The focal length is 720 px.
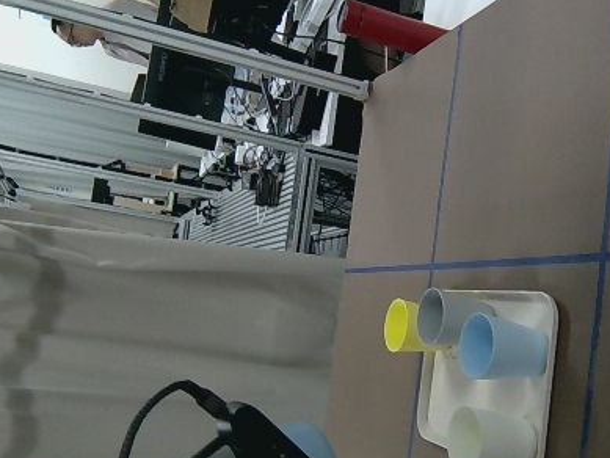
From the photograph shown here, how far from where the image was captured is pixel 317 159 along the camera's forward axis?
2.157 meters

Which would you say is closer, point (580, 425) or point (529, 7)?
point (580, 425)

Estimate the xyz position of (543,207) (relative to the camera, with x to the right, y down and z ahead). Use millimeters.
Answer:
(294, -27, 875)

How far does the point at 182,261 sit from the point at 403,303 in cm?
107.3

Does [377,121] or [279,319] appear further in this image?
[279,319]

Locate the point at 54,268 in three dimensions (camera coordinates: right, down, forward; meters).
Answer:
(-0.633, 0.104, 1.911)

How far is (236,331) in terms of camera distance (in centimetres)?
203.5

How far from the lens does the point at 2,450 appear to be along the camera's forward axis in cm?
186.2

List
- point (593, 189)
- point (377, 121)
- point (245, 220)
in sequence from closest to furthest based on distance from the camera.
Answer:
point (593, 189) → point (377, 121) → point (245, 220)

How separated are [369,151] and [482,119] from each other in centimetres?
44.8

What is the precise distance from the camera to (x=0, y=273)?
1.881m

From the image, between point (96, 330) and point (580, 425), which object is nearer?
point (580, 425)

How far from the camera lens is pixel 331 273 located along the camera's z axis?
6.872ft

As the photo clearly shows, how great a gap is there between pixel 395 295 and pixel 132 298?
36.95 inches

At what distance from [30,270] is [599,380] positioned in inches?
60.53

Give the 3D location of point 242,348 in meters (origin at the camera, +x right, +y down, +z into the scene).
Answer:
(-0.174, 0.336, 2.037)

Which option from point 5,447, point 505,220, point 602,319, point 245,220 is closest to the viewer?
point 602,319

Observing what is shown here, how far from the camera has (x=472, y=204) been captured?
3.430 ft

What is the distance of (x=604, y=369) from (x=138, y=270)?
1.448m

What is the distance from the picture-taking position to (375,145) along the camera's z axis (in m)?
1.467

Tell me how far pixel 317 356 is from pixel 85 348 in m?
0.627

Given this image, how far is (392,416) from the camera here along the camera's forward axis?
1174 millimetres

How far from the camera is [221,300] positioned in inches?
79.74
